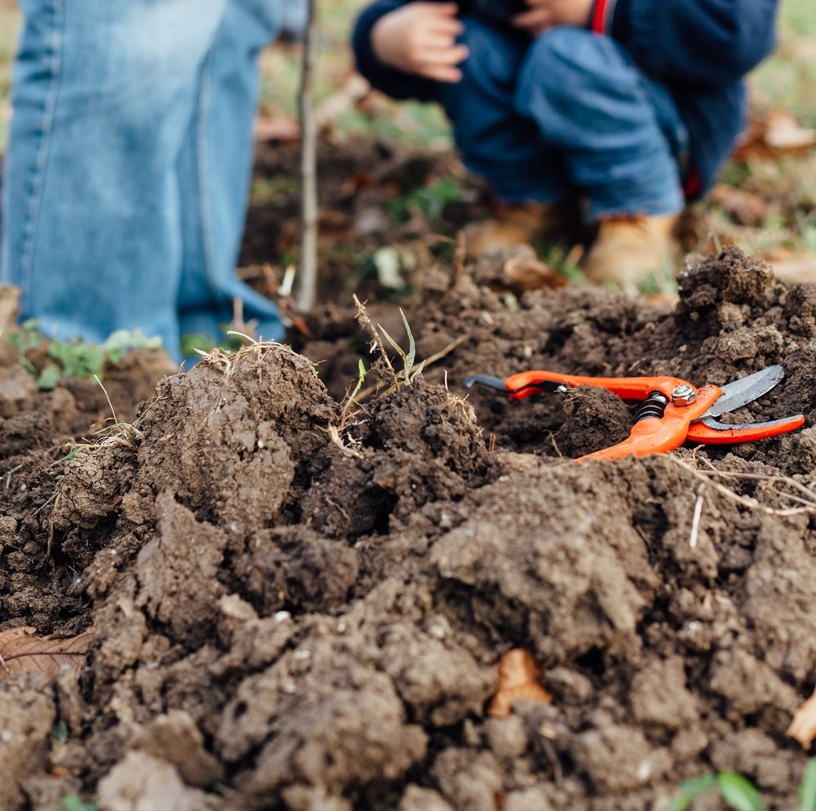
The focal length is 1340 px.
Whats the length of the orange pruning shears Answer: 19.5 cm
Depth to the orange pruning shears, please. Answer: 77.4 cm
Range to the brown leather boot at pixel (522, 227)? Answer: 124.6 cm
